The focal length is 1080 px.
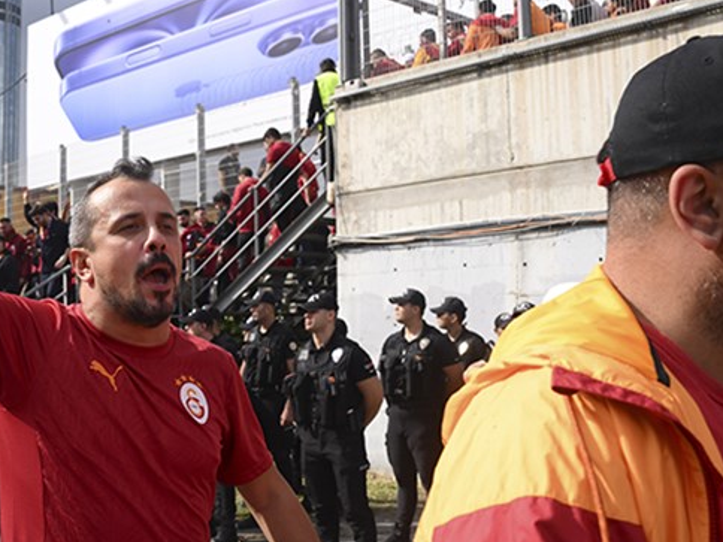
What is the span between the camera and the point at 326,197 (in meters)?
13.5

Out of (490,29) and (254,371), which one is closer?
(254,371)

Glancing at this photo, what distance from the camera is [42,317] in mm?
2900

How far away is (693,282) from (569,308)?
0.58ft

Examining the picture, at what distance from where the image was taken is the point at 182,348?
10.6 feet

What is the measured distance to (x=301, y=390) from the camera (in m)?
8.27

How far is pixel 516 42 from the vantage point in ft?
38.0

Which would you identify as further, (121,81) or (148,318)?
(121,81)

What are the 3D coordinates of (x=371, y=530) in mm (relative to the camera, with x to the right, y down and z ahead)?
(59, 1777, 7483)

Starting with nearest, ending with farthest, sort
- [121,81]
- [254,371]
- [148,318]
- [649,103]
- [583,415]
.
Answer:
[583,415] → [649,103] → [148,318] → [254,371] → [121,81]

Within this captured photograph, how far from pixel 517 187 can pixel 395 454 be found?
3.62 meters

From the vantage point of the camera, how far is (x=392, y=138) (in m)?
12.7

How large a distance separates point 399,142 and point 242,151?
274 inches

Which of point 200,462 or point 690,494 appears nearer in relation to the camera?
point 690,494

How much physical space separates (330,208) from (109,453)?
1076cm

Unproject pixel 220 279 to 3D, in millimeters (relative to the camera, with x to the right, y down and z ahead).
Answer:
(-1859, 117, 14139)

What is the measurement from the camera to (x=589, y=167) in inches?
430

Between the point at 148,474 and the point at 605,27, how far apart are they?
900 cm

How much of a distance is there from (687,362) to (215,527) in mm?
8585

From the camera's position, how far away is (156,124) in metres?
31.5

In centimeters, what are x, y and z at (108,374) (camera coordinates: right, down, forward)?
(-69, 28, 292)

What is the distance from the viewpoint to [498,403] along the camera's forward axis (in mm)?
1293

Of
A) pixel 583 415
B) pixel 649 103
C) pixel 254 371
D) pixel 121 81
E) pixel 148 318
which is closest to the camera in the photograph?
pixel 583 415
